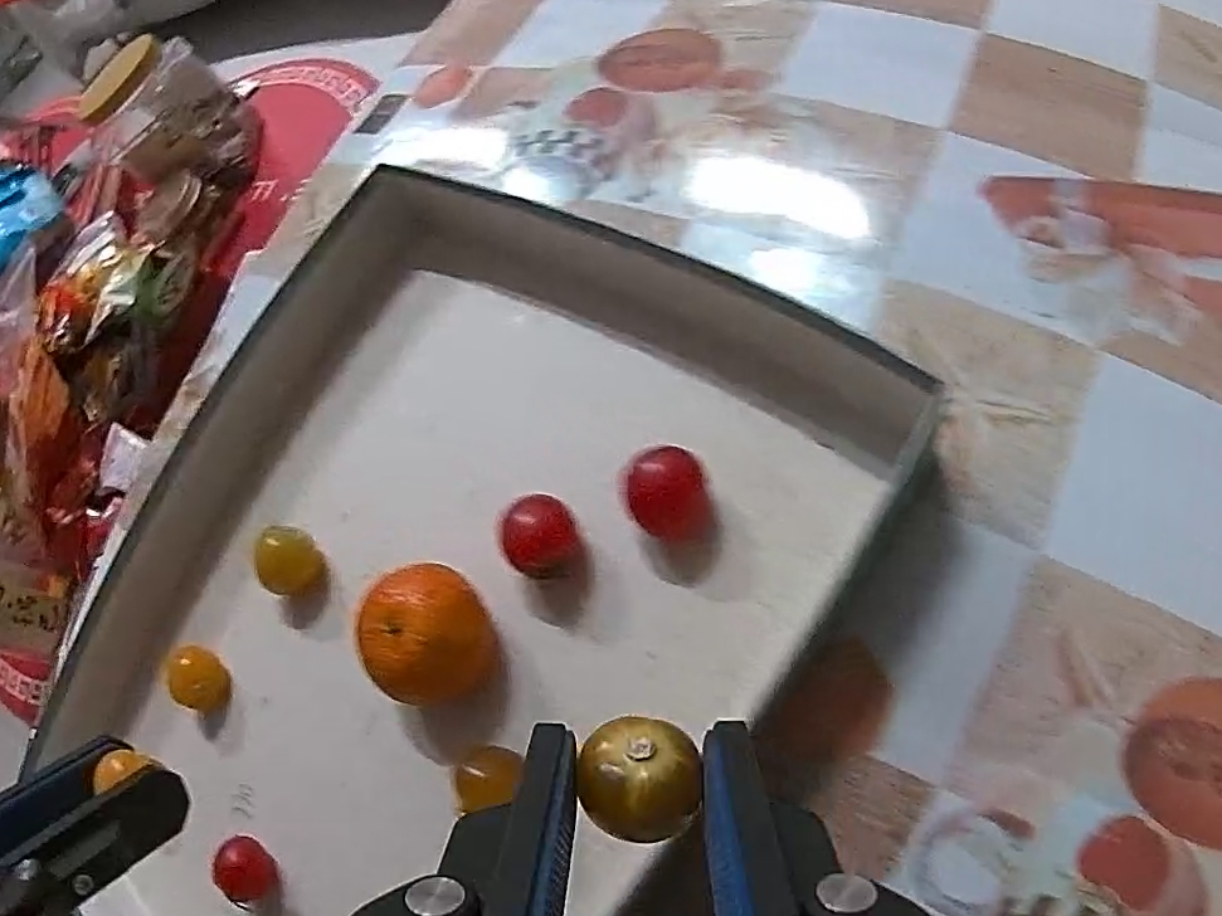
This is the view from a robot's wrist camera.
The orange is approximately 3.6cm in width.
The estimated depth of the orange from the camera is 18.6cm.
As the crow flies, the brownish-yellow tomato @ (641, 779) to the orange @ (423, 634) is 9.1cm.
